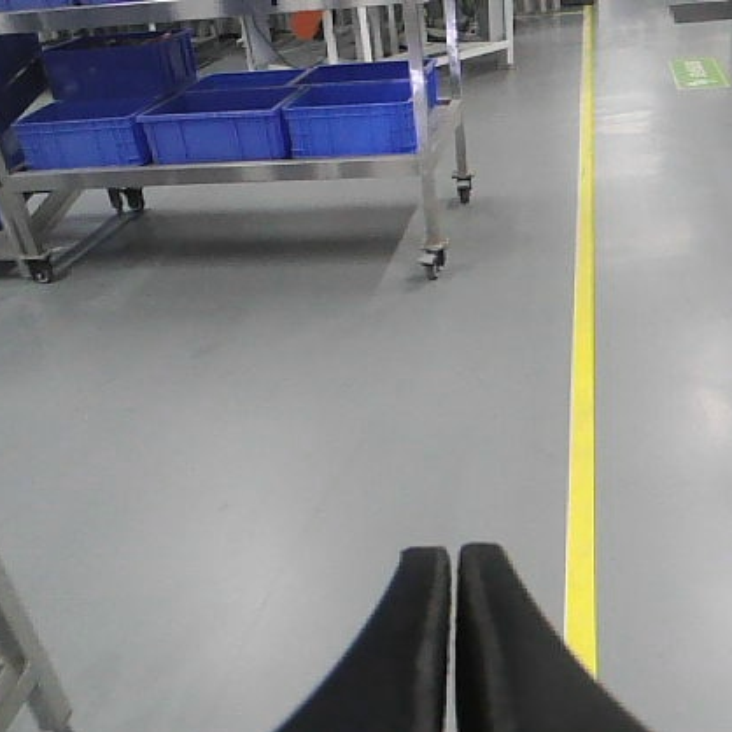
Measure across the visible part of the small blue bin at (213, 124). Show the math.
Real size ≈ 45.6 cm
Edges: (142, 127), (282, 123)
Apparent size = √((282 - 142)² + (127 - 123)²) = 140 px
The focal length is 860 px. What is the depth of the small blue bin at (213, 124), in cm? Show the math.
Distance = focal length × real size / apparent size = 860 × 45.6 / 140 = 280.1 cm
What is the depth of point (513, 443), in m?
1.961
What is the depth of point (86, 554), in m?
1.755
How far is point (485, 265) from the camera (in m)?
2.854
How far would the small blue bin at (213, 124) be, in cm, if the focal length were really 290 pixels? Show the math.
Distance = focal length × real size / apparent size = 290 × 45.6 / 140 = 94.5 cm
